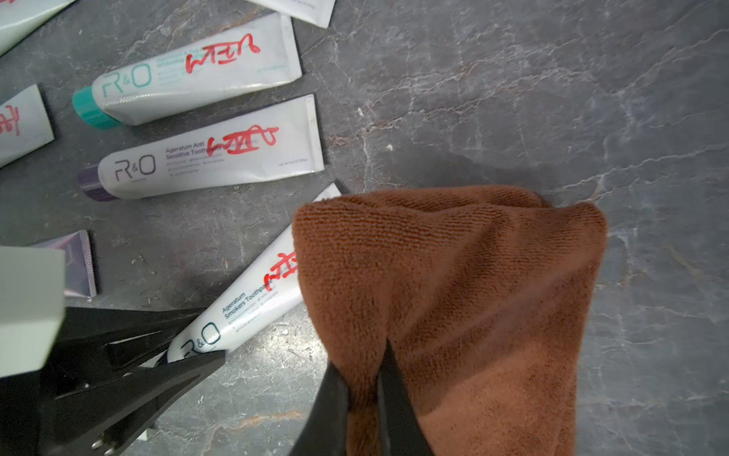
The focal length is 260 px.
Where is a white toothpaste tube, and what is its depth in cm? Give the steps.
Pixel: (244, 60)
Edge pixels: (73, 106), (295, 44)
Size in pixels = sqrt((295 - 73)^2 + (106 - 44)^2) = 230 px
Physical size ≈ 16.2 cm
Depth = focal length * physical size / size in pixels = 260 * 16.2 / 230 = 18.3 cm
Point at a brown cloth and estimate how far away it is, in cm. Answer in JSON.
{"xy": [487, 360], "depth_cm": 14.4}
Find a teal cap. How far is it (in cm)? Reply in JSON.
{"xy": [87, 108], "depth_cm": 17.9}
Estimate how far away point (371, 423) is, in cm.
7.6
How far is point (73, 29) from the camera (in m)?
0.215
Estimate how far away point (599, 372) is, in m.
0.150
